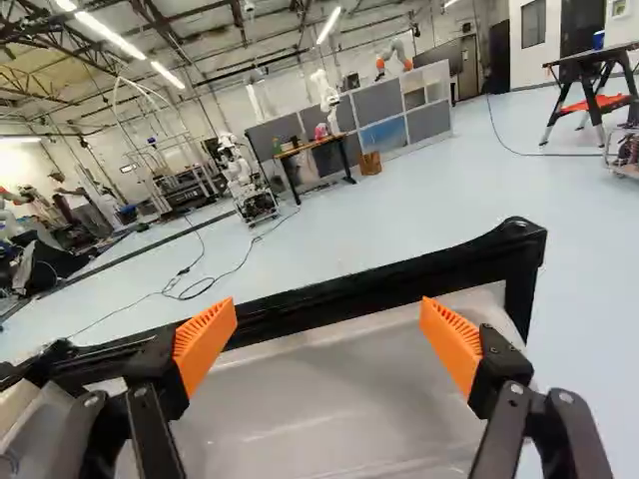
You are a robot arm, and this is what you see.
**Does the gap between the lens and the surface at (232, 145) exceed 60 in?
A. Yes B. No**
A

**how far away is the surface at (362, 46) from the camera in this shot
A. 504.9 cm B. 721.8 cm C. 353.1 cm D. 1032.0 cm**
B

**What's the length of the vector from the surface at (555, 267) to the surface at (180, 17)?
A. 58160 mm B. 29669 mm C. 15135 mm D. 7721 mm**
D

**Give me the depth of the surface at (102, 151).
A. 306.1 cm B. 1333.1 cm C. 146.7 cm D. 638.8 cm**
D

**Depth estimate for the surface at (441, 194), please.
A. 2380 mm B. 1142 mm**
A

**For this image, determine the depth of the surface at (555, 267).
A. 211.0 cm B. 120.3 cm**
B

